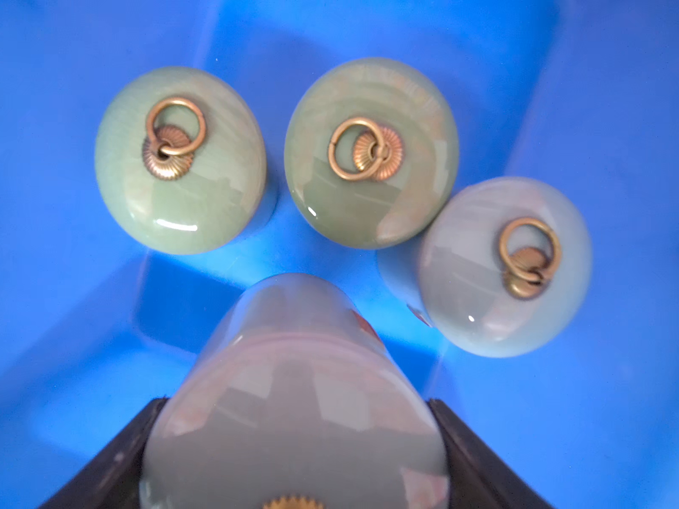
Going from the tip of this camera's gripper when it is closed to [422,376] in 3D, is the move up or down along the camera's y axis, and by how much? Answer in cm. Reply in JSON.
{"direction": "down", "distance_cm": 3.9}

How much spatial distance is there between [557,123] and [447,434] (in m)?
0.21

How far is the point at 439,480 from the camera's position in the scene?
7.4 cm

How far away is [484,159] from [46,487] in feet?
1.00

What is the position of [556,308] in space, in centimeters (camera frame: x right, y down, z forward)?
(9.5, 2.2, 14.0)

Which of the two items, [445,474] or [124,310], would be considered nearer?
[445,474]

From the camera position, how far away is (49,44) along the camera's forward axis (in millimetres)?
110

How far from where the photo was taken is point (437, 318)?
143mm

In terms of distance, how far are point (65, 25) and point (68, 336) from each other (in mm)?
156

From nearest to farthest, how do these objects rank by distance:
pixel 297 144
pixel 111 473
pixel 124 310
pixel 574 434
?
1. pixel 111 473
2. pixel 297 144
3. pixel 574 434
4. pixel 124 310

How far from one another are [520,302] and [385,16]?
196mm

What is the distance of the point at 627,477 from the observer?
0.422ft

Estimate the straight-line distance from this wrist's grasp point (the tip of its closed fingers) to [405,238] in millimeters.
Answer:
80

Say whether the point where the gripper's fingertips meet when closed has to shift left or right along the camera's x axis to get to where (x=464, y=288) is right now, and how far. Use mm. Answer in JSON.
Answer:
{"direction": "right", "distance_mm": 66}

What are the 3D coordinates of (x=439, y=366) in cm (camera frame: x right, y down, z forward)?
(7.6, 8.2, 23.5)

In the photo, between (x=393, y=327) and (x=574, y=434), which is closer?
(x=574, y=434)

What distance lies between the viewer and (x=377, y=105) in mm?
123

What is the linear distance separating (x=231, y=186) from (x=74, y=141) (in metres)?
0.09

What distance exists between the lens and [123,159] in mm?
109

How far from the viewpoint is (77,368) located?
158 millimetres

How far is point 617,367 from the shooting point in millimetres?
140

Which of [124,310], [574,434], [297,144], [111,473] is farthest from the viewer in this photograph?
[124,310]

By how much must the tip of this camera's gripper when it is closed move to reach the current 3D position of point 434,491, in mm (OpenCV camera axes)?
(34, 3, -22)

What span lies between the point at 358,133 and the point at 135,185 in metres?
0.10

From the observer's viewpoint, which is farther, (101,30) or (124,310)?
(124,310)

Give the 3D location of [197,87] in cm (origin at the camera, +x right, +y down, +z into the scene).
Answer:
(-6.2, -6.8, 11.7)

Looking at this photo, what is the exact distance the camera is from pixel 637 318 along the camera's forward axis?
14.0cm
